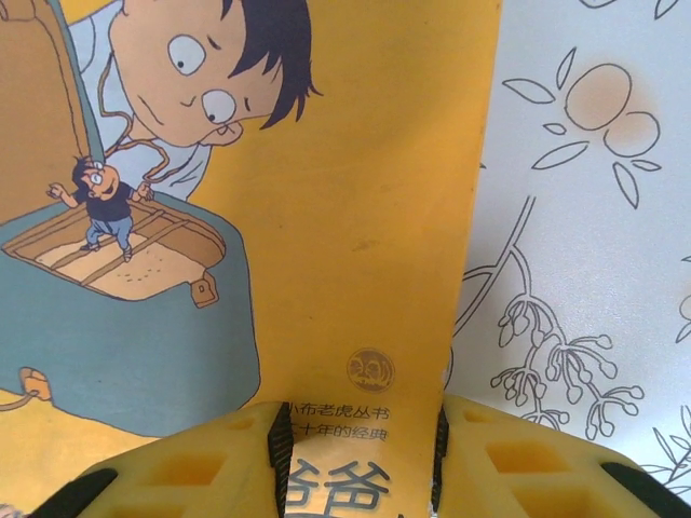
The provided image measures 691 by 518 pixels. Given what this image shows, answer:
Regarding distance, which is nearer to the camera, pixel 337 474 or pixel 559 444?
pixel 559 444

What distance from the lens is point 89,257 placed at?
8.8 cm

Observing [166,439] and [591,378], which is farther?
[591,378]

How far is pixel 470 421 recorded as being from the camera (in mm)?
79

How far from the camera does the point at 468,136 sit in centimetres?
7.6

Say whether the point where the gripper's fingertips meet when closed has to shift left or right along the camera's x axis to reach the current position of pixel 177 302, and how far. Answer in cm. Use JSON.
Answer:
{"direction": "left", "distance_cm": 3.7}

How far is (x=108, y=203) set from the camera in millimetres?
86

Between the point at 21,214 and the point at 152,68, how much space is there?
4.1 centimetres

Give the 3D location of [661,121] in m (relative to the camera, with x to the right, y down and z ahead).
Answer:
(0.061, -0.027, 0.081)

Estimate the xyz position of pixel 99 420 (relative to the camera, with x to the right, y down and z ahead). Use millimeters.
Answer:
(-56, 36, 94)

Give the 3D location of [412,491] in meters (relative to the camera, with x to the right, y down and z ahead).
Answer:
(0.014, 0.049, 0.089)

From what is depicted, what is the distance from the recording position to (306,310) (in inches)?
3.31

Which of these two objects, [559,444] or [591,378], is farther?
[591,378]

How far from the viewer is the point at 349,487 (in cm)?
8.9

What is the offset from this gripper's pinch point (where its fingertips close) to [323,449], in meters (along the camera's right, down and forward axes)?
(-0.007, 0.004, -0.005)

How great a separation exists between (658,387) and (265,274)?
3.45 inches

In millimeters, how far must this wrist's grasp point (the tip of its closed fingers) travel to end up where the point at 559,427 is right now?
48

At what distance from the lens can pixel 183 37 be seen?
0.257 ft

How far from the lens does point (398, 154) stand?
7.6 centimetres

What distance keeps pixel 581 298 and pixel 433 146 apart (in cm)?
4.7

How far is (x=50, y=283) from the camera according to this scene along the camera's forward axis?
89 millimetres

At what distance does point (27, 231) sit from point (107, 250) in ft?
0.057

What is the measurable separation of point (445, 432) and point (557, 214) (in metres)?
0.050
